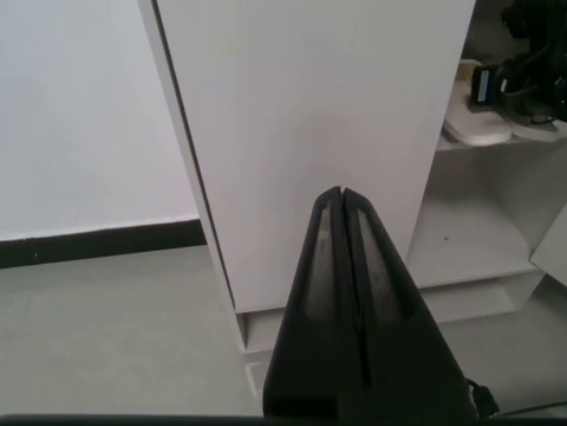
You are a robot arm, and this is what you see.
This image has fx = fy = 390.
the surface at (x=6, y=410) z-depth (meters) = 0.63
the surface at (x=326, y=139) vs the surface at (x=269, y=342) farther = surface at (x=269, y=342)
more distant of the surface at (x=566, y=401) / the surface at (x=430, y=101) = surface at (x=566, y=401)
depth at the surface at (x=53, y=52) (meters) = 0.59
